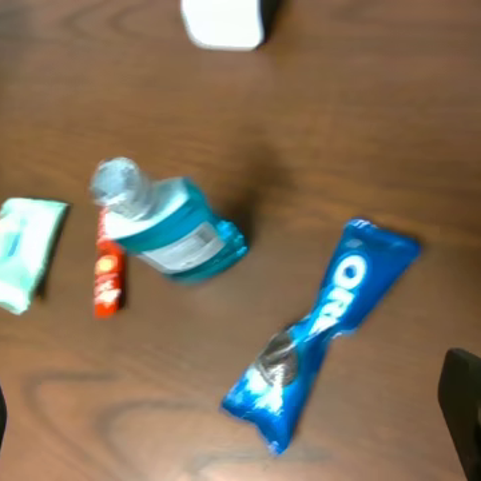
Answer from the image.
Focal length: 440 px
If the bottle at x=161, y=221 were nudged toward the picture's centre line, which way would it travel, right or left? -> right
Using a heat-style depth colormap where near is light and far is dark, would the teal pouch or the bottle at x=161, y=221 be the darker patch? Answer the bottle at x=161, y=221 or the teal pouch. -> the teal pouch
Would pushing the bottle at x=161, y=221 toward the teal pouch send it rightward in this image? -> no
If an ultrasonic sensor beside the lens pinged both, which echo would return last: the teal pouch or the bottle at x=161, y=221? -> the teal pouch
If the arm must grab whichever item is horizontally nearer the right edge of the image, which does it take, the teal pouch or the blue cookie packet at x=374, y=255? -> the blue cookie packet
